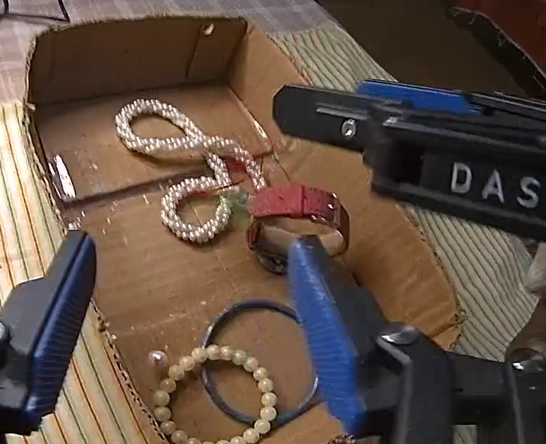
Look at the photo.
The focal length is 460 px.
Operator: Looking at this photo, what's the depth of the single pearl at (158, 356)?
[A] 35.8 cm
[B] 8.4 cm
[C] 22.1 cm
[D] 13.7 cm
Robot: C
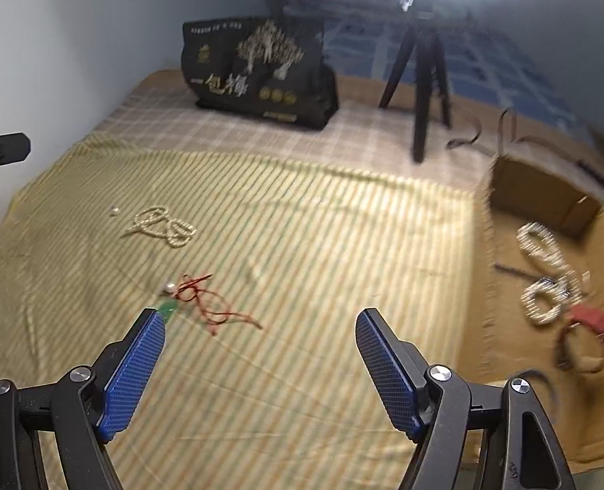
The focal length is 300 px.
Operator: Looking at this photo, what's the depth of pixel (259, 51)?
[A] 15.1 cm
[B] 32.7 cm
Robot: B
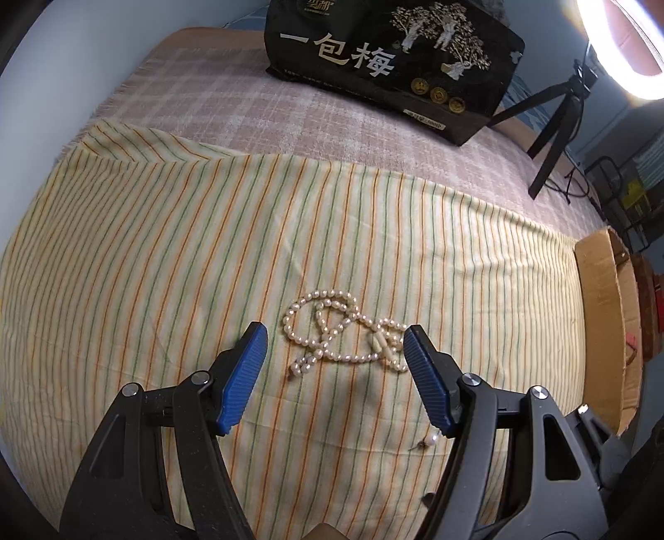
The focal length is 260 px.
Operator: Looking at this photo, what's the depth of the single pearl earring at (430, 441)?
[A] 11.8 cm
[B] 17.4 cm
Robot: A
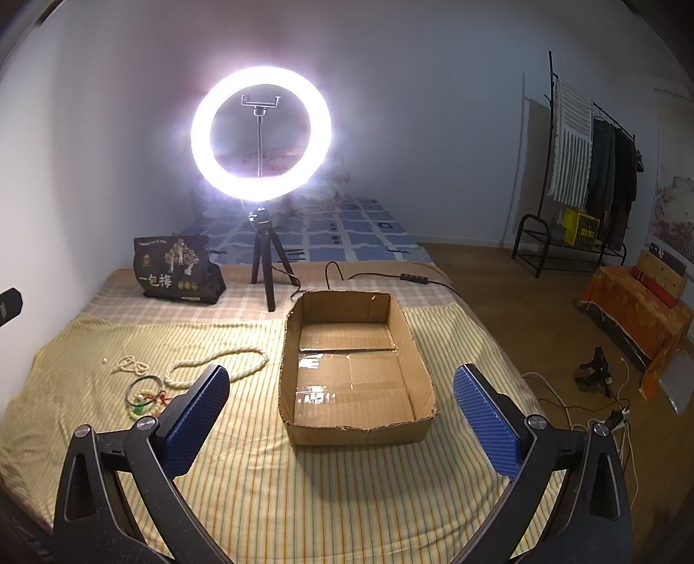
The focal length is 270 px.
Operator: Looking at this photo, what's the depth of pixel (520, 382)?
[A] 35.2 cm
[B] 99.2 cm
[C] 59.1 cm
Robot: A
